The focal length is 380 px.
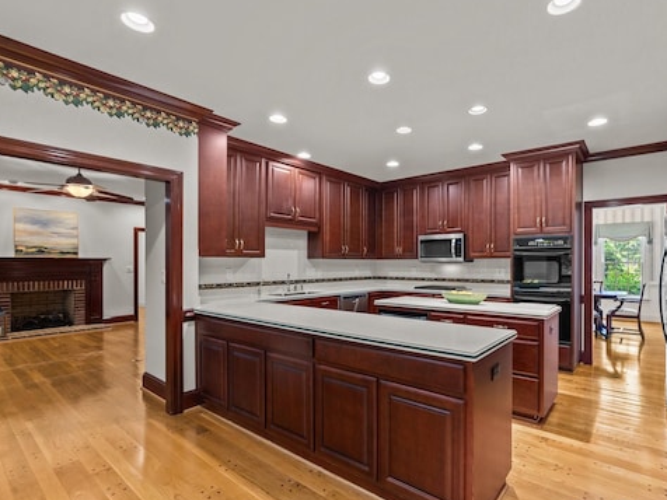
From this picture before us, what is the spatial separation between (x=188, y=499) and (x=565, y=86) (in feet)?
11.9

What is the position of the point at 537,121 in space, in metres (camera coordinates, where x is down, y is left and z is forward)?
(-1.19, -1.89, 3.35)

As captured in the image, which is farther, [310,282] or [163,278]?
[310,282]

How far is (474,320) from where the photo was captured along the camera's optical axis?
3.16 meters

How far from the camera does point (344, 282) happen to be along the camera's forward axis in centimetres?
609

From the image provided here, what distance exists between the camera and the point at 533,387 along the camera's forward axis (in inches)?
111

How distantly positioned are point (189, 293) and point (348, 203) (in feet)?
9.48

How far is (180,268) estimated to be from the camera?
3.38 metres

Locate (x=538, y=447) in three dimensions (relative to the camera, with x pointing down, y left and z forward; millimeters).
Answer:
(1369, -1425, 2466)

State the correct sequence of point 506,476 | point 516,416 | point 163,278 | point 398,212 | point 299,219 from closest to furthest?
point 506,476
point 516,416
point 163,278
point 299,219
point 398,212

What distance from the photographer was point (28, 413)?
3.43m

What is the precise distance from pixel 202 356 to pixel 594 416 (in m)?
3.34

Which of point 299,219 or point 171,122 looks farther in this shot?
point 299,219

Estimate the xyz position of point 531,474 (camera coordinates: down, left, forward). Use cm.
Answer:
(136, -121, 216)

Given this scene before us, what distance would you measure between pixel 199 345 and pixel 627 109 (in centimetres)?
423

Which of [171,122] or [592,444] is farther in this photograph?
[171,122]

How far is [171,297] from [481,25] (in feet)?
9.92

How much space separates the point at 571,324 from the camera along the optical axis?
3.94 meters

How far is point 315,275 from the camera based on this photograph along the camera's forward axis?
564 centimetres

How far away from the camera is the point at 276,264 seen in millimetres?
5124

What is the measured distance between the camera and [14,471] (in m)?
2.52

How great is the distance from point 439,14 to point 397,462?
2343 millimetres

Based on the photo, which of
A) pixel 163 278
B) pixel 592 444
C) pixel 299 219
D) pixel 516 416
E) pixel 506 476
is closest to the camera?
pixel 506 476
